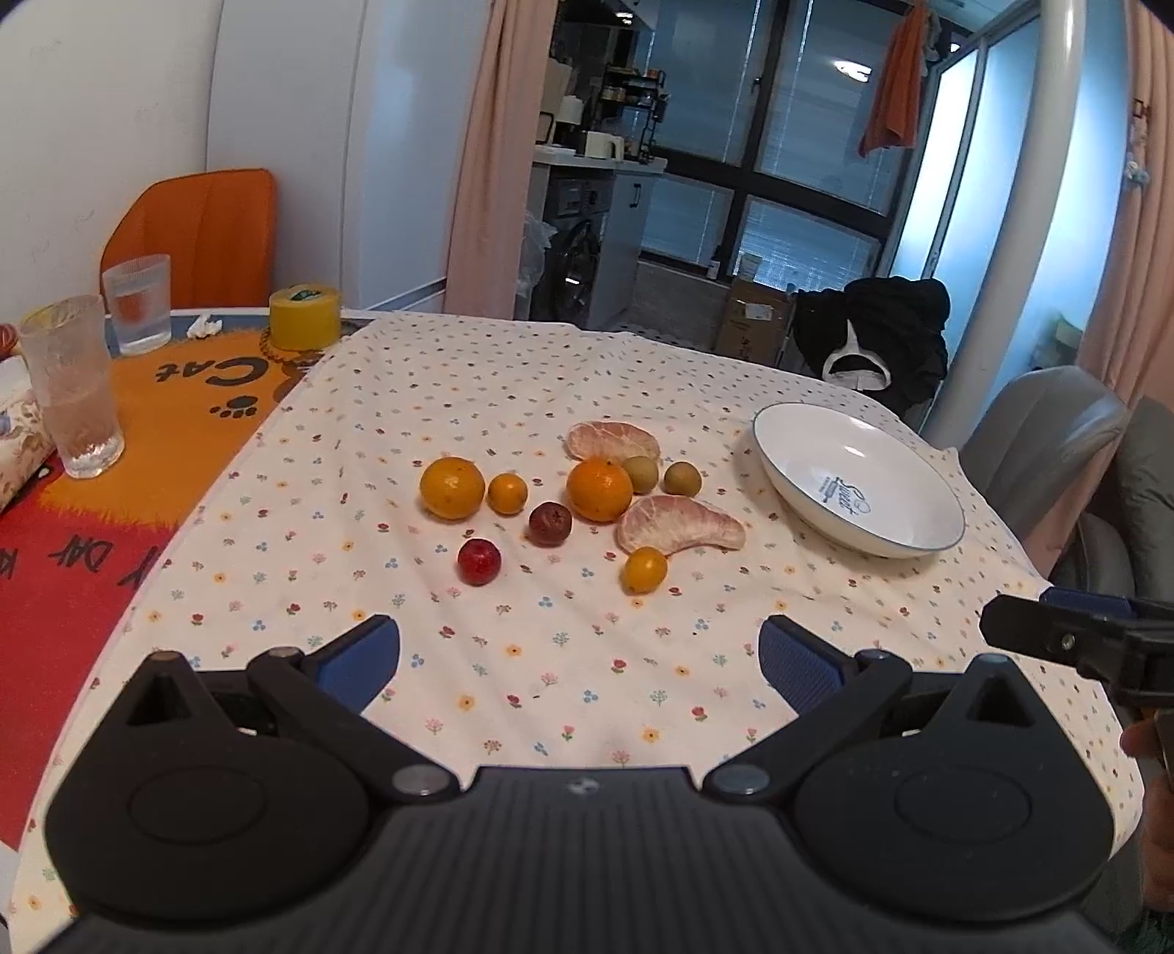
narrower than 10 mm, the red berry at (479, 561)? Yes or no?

no

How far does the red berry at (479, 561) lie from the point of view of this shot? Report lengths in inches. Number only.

11.4

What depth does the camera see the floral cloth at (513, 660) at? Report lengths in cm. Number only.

25.9

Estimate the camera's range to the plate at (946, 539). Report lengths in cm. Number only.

36.4

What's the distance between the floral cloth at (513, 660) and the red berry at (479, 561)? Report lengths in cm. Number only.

5.8

